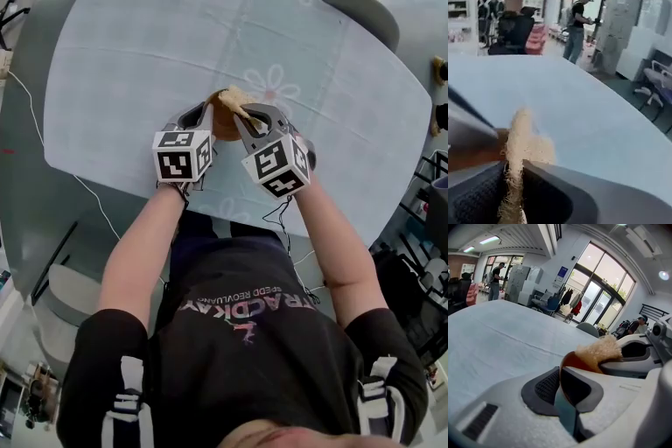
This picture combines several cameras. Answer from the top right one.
Is the spot at (517, 93) nearer the camera than the spot at (555, 11), or is it the reverse? Tell me briefly.
The closer one is the spot at (517, 93).
How much distance separates the camera from the spot at (560, 119)? Tell me briefly.
It's about 307 mm away.
How far away does the spot at (591, 42) sit from the point where this was shot? Tell me briefly.
Depth: 4162 mm.
